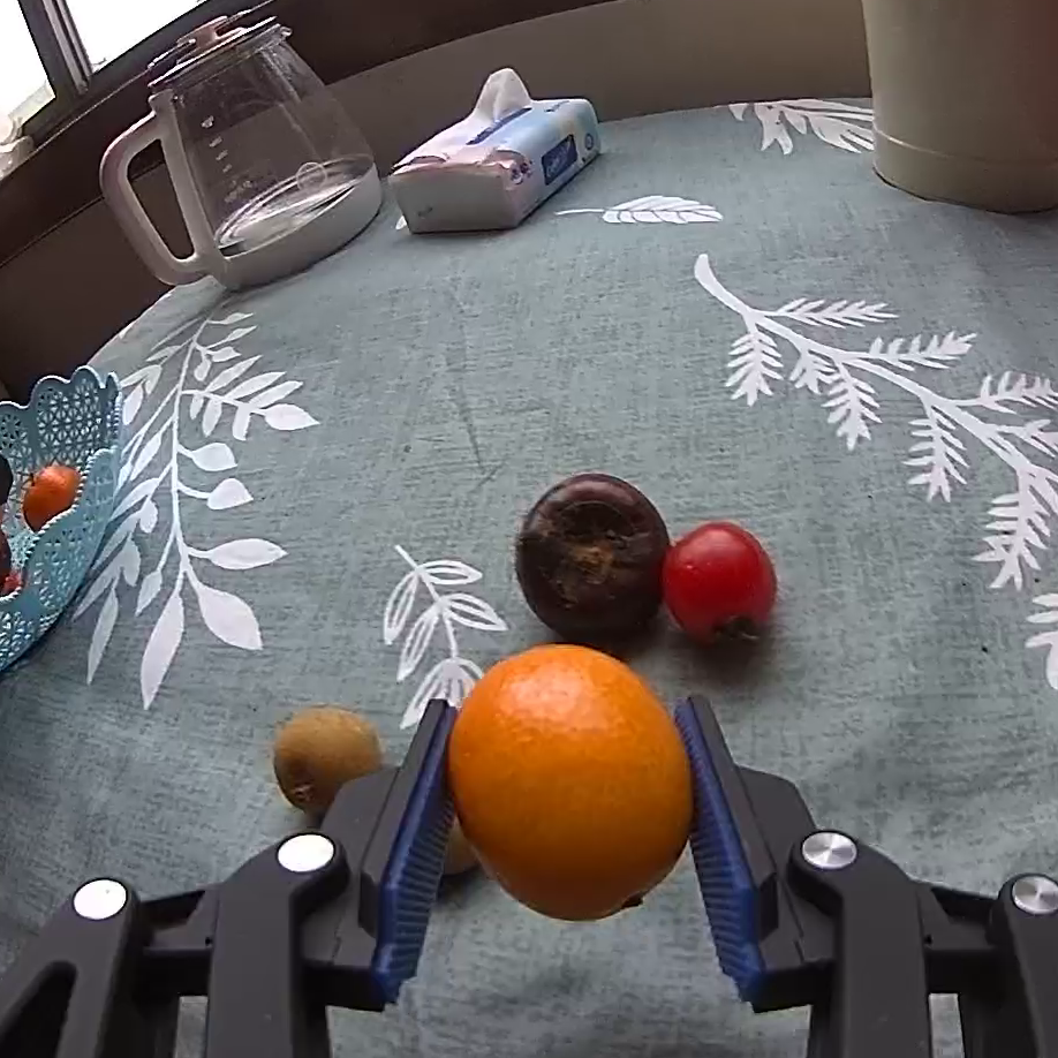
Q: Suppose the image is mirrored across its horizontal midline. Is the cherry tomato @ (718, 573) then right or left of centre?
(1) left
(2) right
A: (2) right
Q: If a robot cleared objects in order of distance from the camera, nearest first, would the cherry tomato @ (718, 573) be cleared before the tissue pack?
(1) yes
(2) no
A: (1) yes
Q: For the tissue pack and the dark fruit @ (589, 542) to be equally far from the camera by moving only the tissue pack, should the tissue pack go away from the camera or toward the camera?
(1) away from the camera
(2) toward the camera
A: (2) toward the camera
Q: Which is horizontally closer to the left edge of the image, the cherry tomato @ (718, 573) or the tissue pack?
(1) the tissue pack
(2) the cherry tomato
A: (1) the tissue pack
